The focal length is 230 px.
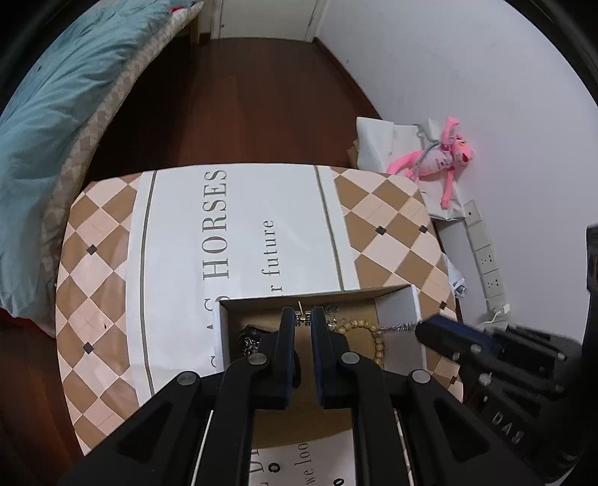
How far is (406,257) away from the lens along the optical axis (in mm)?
297

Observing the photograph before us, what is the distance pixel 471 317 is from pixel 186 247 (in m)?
0.933

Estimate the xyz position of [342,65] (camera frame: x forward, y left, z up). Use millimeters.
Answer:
(1218, -299, 1356)

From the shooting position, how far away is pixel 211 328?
212 millimetres

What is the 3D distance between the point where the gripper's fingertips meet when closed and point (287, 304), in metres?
0.074

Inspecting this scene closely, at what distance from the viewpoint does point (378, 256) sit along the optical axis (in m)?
0.286

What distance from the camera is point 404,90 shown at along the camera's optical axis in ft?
2.613

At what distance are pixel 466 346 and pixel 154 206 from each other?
32.9 centimetres

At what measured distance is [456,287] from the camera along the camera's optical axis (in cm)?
63.7

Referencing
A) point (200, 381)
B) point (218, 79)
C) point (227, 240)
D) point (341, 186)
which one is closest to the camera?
point (200, 381)

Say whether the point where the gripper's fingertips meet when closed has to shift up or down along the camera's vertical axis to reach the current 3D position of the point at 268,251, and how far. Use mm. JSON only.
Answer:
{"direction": "up", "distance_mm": 38}

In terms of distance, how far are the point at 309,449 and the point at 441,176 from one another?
0.884 meters

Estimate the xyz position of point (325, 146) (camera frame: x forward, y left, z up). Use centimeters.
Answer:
(95.1, -11.1, 48.6)

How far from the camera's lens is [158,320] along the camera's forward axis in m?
0.199

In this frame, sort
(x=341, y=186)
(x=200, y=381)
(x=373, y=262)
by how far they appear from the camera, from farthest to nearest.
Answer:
(x=341, y=186), (x=373, y=262), (x=200, y=381)

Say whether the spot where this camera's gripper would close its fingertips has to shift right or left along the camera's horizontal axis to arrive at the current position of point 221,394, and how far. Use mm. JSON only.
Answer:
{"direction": "left", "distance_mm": 25}

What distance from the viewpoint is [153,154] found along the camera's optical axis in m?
0.740

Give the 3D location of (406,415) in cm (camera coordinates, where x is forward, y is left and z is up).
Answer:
(5.7, -3.5, -5.4)

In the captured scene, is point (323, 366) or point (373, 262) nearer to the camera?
point (323, 366)

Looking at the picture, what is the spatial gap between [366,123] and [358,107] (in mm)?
544

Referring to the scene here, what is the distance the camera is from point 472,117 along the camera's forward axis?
0.524m

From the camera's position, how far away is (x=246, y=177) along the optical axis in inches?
10.99

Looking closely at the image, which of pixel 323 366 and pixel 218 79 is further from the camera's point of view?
pixel 218 79

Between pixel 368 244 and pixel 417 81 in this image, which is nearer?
pixel 368 244

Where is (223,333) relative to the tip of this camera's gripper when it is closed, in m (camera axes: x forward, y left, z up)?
(0.029, 0.059, -0.025)

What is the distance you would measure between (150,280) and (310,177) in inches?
9.47

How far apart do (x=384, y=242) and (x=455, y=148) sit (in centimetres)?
59.5
